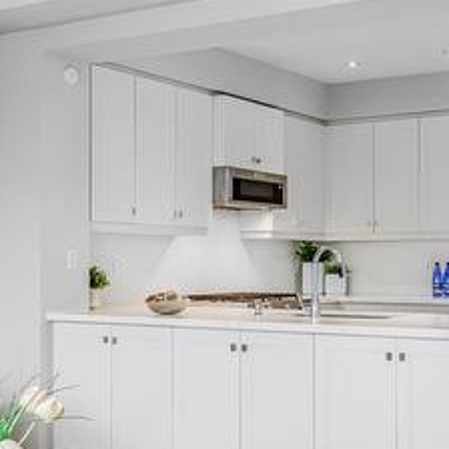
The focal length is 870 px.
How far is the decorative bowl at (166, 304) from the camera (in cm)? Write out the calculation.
Edges: (145, 303), (187, 303)
Physical span ≈ 22.4 cm
Span in the image = 187 - 145 = 42 px
Depth = focal length × physical span / span in the image = 870 × 22.4 / 42 = 464.0 cm
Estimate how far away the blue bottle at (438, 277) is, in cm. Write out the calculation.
Edges: (437, 260), (436, 298)
Physical span ≈ 30.3 cm
Span in the image = √((437 - 436)² + (298 - 260)²) = 38 px
Depth = focal length × physical span / span in the image = 870 × 30.3 / 38 = 693.7 cm
